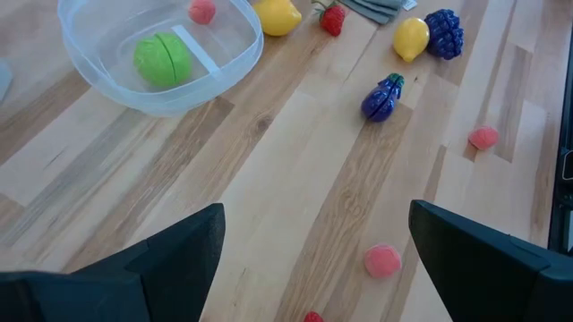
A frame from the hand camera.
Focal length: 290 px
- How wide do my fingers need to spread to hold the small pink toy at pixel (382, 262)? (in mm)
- Approximately 31 millimeters.
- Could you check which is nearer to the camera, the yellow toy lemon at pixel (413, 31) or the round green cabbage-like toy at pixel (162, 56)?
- The closer one is the round green cabbage-like toy.
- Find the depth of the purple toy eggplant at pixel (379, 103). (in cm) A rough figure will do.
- 31 centimeters from the camera.
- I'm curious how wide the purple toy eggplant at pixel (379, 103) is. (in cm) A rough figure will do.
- Maybe 3 centimeters.
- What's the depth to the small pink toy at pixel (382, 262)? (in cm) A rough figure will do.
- Roughly 26 centimeters.
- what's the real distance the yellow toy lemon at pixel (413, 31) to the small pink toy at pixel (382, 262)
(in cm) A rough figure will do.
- Looks like 28 centimeters.
